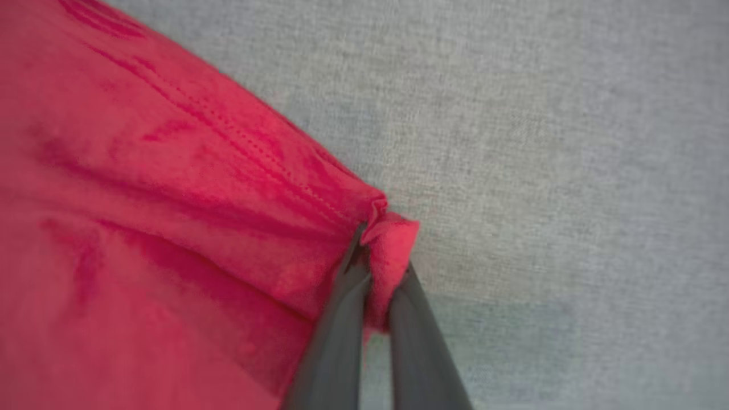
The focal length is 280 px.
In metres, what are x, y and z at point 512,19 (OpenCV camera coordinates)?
(0.051, -0.063, 0.093)

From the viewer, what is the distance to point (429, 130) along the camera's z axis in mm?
97

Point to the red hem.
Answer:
(393,240)

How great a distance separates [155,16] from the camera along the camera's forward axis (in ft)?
0.304

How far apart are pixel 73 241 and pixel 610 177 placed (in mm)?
191

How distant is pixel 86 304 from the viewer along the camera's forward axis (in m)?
0.093

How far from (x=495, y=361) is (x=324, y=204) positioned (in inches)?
3.46

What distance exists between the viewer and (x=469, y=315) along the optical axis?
0.340ft

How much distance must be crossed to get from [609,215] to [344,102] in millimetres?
104

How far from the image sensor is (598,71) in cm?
9.4

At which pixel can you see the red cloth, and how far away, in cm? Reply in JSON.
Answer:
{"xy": [171, 199], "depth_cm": 9.4}

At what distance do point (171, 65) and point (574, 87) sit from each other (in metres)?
0.137

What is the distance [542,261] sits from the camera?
101 millimetres

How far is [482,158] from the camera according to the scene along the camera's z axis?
0.321 feet

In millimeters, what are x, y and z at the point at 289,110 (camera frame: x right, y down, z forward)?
(-25, -32, 96)

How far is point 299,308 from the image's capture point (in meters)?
0.097
